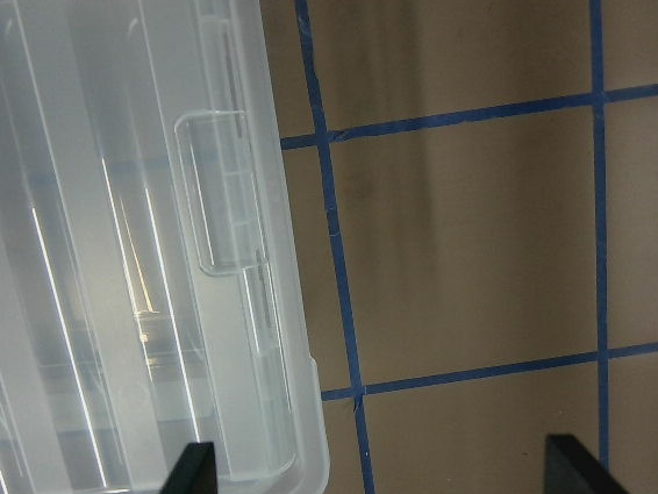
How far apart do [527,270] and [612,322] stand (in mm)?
101

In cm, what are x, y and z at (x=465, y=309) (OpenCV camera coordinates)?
(12.6, 5.8, 49.8)

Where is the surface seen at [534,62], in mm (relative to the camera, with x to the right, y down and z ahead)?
(171, -154, 450)

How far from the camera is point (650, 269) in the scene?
0.493 meters

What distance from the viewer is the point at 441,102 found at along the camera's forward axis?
0.455 metres

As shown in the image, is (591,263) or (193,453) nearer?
(193,453)

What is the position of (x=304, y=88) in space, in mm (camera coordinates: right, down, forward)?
(-21, -131, 449)

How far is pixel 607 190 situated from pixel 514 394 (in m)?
0.209

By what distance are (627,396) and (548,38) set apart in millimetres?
347

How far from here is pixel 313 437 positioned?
331 mm

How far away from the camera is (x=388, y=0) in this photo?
1.430 ft

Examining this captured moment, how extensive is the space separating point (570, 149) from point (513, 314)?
156mm

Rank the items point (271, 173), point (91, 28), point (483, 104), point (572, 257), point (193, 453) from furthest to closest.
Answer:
1. point (572, 257)
2. point (483, 104)
3. point (91, 28)
4. point (271, 173)
5. point (193, 453)

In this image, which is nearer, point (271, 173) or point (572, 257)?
point (271, 173)

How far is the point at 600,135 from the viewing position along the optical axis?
46.5 cm

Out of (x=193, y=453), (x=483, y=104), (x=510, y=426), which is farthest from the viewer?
(x=510, y=426)

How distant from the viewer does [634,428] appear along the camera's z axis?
0.532m

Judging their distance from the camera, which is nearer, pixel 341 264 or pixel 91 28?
pixel 91 28

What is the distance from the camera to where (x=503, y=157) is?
467 mm

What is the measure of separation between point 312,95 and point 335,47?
0.043m

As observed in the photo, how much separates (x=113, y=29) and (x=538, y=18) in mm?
332

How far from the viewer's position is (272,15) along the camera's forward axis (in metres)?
0.436

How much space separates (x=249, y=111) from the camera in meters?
0.307
